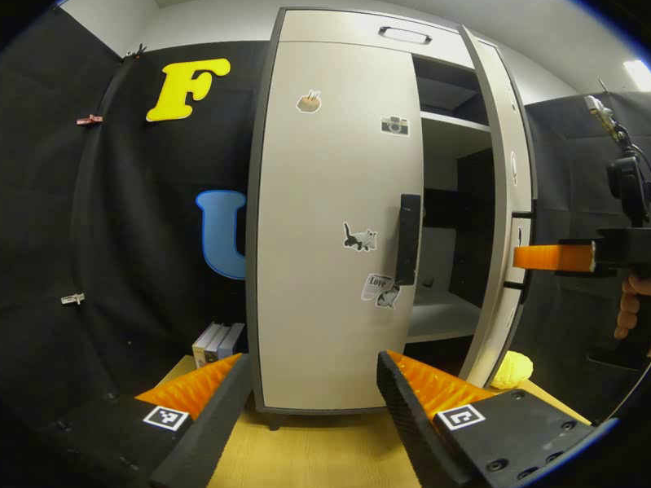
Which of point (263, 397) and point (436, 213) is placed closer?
point (263, 397)

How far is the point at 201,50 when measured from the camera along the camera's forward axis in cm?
66.6

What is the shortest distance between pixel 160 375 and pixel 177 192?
82.3 cm

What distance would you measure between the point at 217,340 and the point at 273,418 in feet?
0.866

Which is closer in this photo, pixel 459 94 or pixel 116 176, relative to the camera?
pixel 459 94

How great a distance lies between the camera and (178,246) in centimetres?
74.6

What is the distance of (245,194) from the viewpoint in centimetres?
74.8

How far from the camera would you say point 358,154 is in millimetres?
371

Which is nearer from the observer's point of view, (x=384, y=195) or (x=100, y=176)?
(x=384, y=195)

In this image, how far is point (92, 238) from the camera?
0.647 m

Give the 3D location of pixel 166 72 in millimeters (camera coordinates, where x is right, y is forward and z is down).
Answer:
(-605, 652, -746)

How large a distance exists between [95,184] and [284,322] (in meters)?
0.857

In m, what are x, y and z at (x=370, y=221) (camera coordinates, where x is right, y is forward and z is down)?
(0.067, 0.383, -0.038)

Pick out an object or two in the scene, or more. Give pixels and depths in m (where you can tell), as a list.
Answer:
- shoe cabinet (336, 207): 0.377 m
- wooden tabletop (316, 468)

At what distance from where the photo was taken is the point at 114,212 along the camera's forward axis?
0.681 meters

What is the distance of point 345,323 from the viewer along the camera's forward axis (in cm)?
40.6

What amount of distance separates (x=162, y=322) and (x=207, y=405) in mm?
893

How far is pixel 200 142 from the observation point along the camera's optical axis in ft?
2.357
